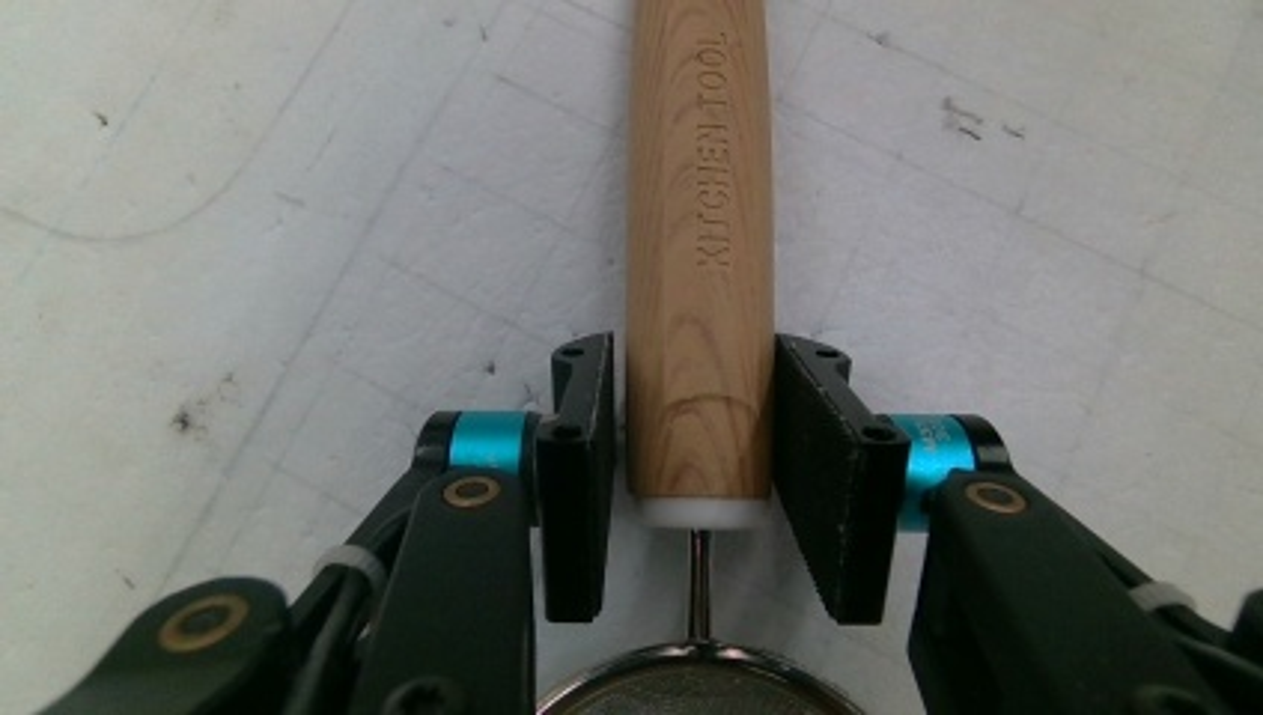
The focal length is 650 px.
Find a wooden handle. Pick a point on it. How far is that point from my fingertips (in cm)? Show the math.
Where the fingertips would meet: at (687, 400), depth ≈ 11.4 cm
Wooden handle: at (698, 221), depth ≈ 8.6 cm
Forward = object depth - fingertip depth = 8.6 - 11.4 = -2.8 cm
Right of the fingertips ≈ -0.1 cm
Down from the fingertips ≈ -2.5 cm
Distance = √(forward² + right² + down²) = √((-2.8)² + (-0.1)² + (-2.5)²) = 3.8 cm
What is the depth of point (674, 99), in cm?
9.0
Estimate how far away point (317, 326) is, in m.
0.11
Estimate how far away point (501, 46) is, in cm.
11.9
